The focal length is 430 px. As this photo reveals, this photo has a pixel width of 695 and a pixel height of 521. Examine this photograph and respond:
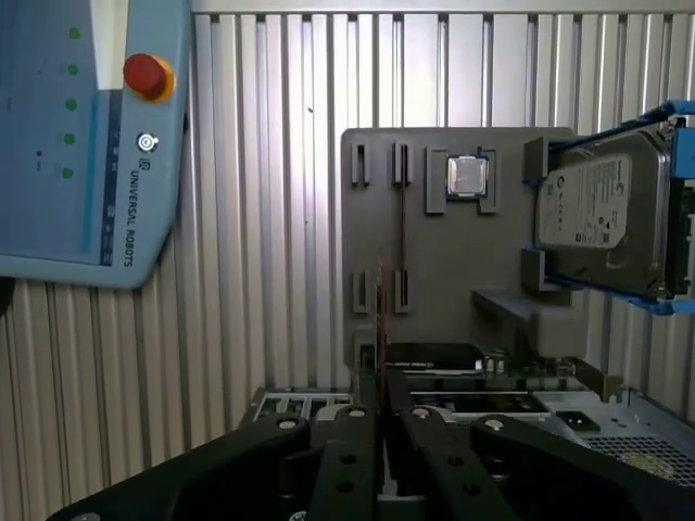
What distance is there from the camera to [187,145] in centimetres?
37.8

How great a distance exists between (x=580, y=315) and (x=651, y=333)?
0.21m

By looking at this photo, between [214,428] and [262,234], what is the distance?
18.8 cm

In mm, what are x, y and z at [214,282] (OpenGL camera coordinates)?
(-122, -16, -391)

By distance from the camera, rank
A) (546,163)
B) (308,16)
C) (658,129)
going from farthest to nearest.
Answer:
(308,16)
(546,163)
(658,129)

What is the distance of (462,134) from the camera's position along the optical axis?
37.2cm

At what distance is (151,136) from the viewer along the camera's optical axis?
0.34 m

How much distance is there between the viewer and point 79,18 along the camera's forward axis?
33.8cm

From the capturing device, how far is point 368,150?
35.1 centimetres

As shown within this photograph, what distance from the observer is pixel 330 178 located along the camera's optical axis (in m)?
0.38

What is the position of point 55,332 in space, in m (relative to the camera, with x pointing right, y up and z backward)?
(-0.274, -0.063, -0.398)

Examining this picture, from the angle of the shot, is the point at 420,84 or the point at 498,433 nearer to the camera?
the point at 498,433

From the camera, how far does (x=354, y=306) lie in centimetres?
36.8

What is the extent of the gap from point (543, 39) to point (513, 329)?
258 millimetres

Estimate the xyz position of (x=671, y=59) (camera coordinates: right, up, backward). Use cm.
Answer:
(28.6, 18.3, -37.6)

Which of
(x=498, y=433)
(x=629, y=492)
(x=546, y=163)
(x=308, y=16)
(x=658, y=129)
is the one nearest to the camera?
(x=629, y=492)

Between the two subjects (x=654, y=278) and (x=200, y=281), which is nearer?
(x=654, y=278)

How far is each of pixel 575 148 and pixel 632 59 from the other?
0.451ft

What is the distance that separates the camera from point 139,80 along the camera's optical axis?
1.056 ft

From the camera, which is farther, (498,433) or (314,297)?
(314,297)

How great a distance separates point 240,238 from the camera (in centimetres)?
38.8

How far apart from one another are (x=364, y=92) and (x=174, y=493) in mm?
355

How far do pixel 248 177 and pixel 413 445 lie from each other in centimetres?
32.1
